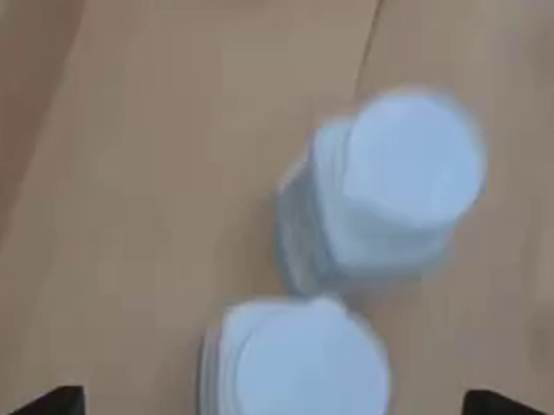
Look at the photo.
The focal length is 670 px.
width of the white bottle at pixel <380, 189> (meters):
0.050
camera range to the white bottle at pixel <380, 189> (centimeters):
17.7
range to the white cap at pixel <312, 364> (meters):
0.165
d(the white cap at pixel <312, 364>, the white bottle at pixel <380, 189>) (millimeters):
50
